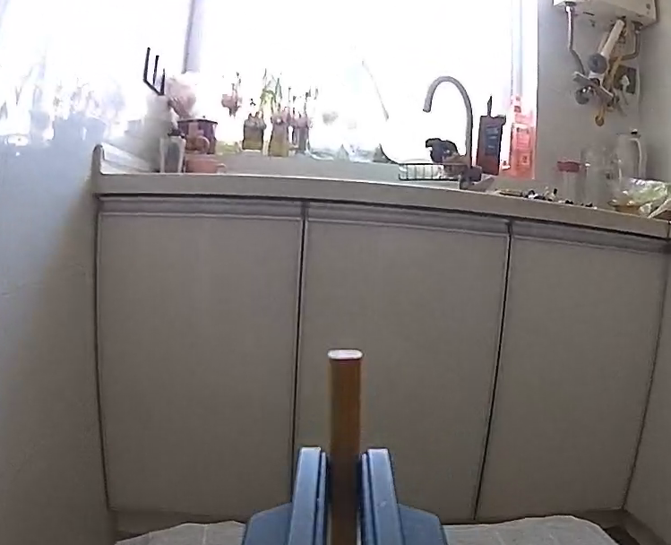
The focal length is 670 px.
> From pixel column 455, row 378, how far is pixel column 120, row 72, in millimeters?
829 mm
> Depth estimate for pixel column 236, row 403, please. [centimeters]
94.4 cm
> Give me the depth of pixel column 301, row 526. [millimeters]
78 mm
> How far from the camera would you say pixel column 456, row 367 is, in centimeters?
100.2 cm
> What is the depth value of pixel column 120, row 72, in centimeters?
90.6 cm
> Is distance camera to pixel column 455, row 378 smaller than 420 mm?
No
